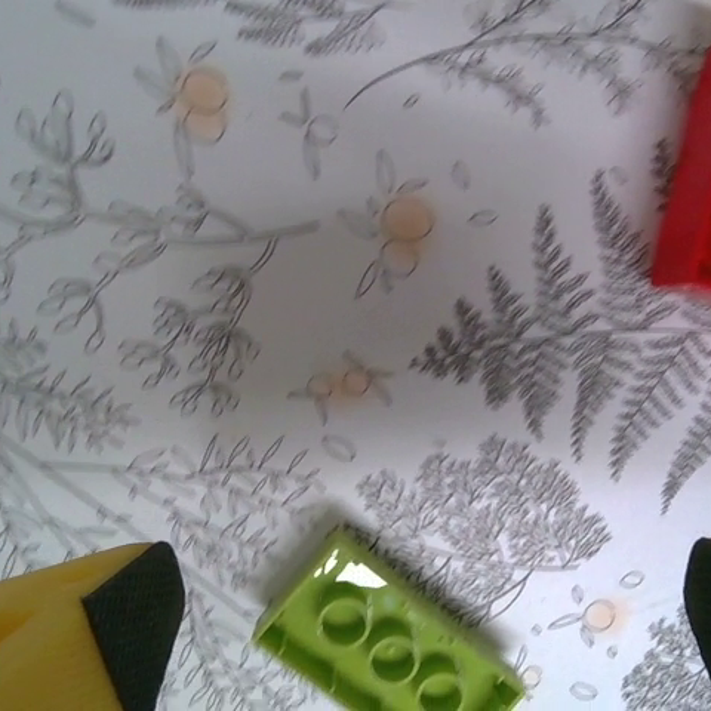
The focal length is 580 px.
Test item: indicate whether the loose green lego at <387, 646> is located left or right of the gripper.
left
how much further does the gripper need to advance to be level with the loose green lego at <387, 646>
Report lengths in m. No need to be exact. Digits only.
0.03
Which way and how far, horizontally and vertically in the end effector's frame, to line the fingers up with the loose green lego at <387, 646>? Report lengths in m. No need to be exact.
0.01 to the left; 0.06 down
